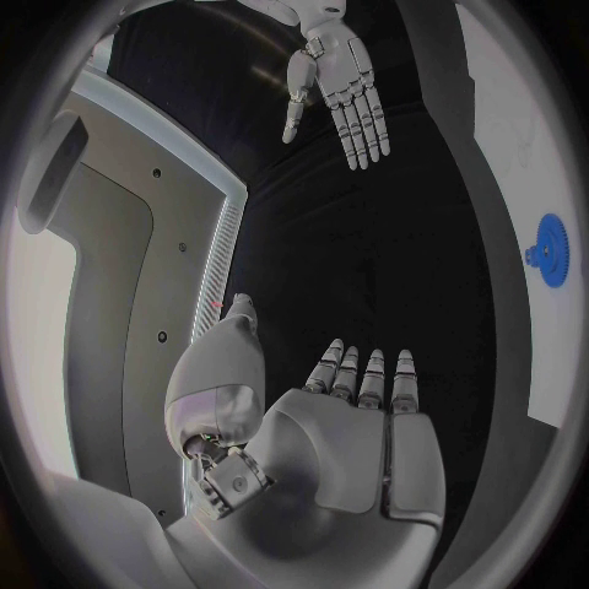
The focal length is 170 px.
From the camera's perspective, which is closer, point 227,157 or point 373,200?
point 373,200

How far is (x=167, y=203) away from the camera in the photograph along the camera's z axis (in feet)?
3.386

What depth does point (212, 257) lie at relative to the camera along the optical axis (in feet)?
4.145

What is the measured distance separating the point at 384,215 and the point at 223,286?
120.8 centimetres

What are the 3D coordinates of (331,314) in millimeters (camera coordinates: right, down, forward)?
(141, 65, 642)

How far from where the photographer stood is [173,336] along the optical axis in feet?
3.629

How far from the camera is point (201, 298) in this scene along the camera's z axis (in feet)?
3.999

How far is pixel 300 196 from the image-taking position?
0.915m

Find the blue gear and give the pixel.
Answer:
[550, 252]

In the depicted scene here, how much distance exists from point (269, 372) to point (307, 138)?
1231mm

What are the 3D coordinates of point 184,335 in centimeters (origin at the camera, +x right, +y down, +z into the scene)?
(-92.2, 27.4, 116.2)

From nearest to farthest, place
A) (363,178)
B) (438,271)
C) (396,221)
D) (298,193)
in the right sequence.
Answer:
1. (438,271)
2. (396,221)
3. (363,178)
4. (298,193)

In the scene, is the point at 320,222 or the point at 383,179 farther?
the point at 320,222

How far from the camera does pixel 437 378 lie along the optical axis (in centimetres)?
35.6

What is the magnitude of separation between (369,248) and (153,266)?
1464mm

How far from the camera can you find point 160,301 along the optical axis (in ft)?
3.415

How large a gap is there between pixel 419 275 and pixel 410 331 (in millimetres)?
152

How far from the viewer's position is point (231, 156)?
3.985 ft
